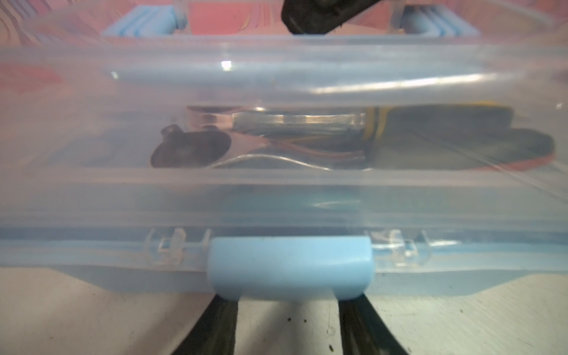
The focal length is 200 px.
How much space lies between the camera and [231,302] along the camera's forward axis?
0.238 ft

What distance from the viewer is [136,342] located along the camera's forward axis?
0.112m

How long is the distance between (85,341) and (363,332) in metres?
0.153

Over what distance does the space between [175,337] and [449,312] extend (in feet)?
0.531

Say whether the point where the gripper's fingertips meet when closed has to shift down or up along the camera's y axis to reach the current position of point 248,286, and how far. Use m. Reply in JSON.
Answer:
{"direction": "up", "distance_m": 0.021}

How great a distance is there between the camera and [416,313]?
0.391 ft

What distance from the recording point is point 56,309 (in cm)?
12.2

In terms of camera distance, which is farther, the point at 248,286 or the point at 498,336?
the point at 498,336

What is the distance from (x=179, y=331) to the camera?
0.115m

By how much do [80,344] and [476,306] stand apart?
23.2cm

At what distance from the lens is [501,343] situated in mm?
110

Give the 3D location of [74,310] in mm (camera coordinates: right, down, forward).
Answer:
(-129, 78, 121)

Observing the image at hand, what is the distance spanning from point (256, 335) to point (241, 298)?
7.1 cm

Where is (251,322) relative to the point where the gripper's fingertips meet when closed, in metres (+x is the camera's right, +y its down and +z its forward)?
(-0.020, 0.031, 0.023)

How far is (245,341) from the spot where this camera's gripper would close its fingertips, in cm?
4.7

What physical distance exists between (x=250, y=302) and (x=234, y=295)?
74mm

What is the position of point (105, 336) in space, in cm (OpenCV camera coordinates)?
(-10.3, 8.7, 11.4)

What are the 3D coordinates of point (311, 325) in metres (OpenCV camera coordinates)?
(0.015, 0.083, 0.116)

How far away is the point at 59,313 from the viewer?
12.0cm

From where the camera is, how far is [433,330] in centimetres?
11.4

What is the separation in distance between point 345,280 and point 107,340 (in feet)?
0.474

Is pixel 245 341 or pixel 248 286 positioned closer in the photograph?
pixel 248 286

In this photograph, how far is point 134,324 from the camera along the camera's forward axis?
0.117 metres

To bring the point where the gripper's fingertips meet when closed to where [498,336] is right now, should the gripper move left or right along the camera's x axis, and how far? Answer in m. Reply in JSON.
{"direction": "right", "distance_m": 0.121}
